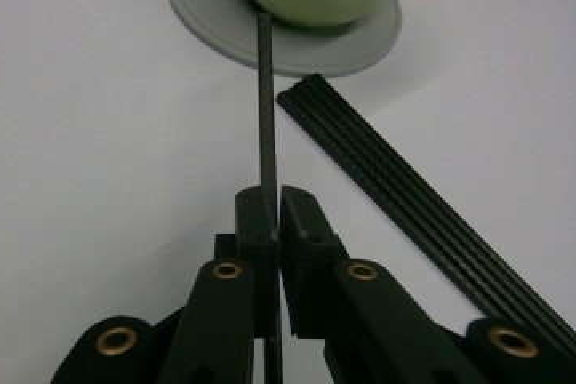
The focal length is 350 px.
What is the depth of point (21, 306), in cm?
12.8
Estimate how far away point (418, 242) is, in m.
0.160
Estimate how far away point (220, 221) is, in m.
0.153
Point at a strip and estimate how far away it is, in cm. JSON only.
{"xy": [442, 236], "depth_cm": 16.1}
